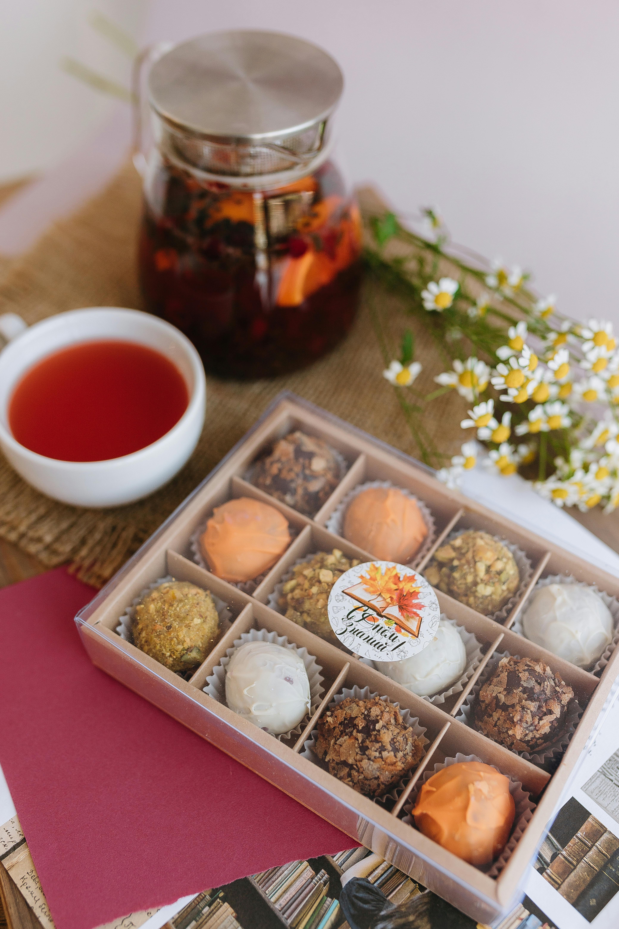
Prompt: From this photo, how wide is the chocolate truffle at (367, 744)? I need it in mm. No need to be exact. Spell it out.
Response: thirty-five millimetres

Prompt: From this photo, how wide is the metal teapot lid? I need it in mm. No need to be exact. Spell it out.
Response: seventy-six millimetres

Prompt: From this photo, how wide is the white glazed truffle at (267, 686)? I need it in mm. No need to be exact. Spell it out.
Response: thirty-four millimetres

Prompt: From this photo, how wide is the white paper cupcake liner at (518, 818)? I need it in mm. No need to be exact. Spell it out.
Response: thirty-nine millimetres

